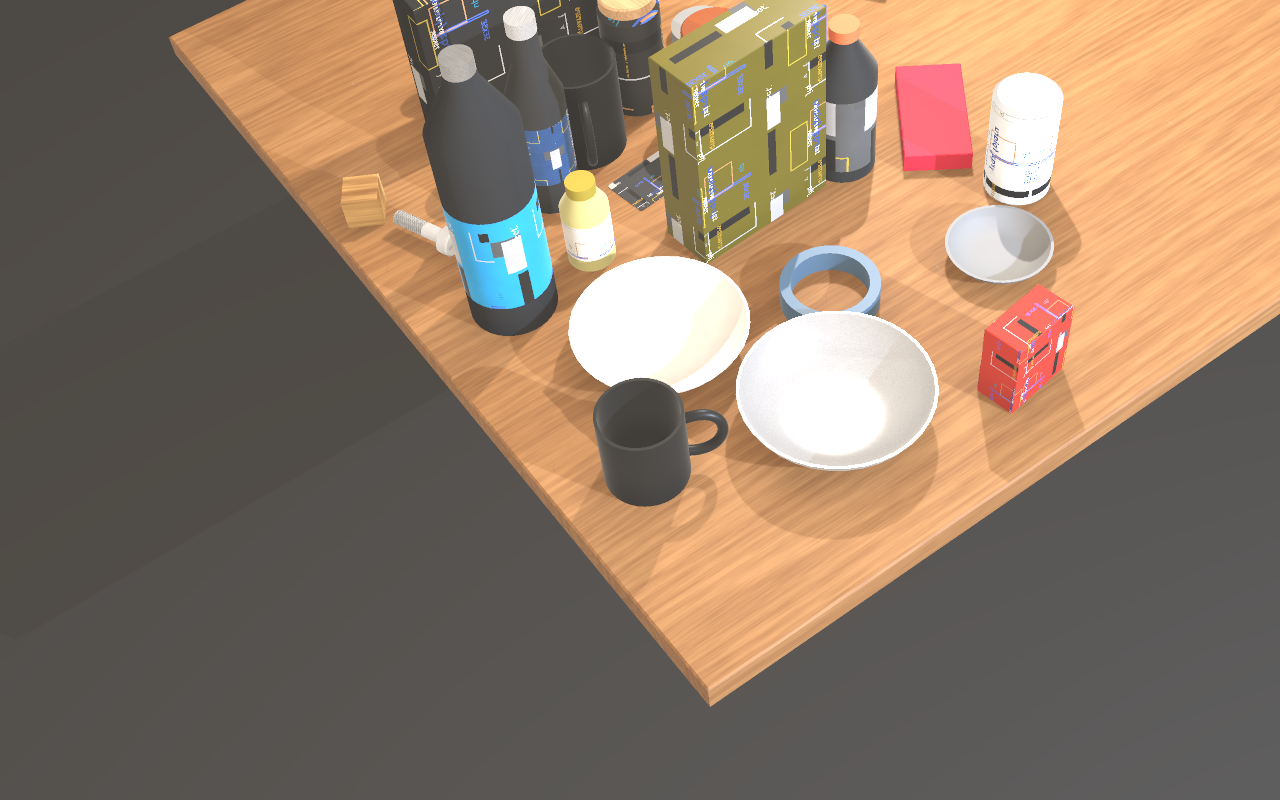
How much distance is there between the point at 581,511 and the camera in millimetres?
1370

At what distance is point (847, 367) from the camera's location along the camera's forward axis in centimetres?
143.4

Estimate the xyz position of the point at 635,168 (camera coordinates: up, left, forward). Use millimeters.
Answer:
(245, 5, 1632)

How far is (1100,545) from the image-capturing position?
203.2cm

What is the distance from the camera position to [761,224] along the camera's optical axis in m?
1.557

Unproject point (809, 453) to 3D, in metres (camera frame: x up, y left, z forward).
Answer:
(-0.048, -0.151, 1.376)

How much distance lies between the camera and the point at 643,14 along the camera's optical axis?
157.7 cm

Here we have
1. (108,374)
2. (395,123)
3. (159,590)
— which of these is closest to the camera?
(395,123)

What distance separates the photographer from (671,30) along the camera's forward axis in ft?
5.701

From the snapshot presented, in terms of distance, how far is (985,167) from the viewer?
1.545m

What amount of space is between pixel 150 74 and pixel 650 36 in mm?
1545

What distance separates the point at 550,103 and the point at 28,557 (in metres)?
1.160

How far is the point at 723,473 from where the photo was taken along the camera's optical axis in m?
1.381

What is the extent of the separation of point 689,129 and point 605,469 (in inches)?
12.61

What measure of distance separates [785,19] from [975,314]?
1.083 ft

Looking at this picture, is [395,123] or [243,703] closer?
[395,123]

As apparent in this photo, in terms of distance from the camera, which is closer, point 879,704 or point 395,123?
point 395,123
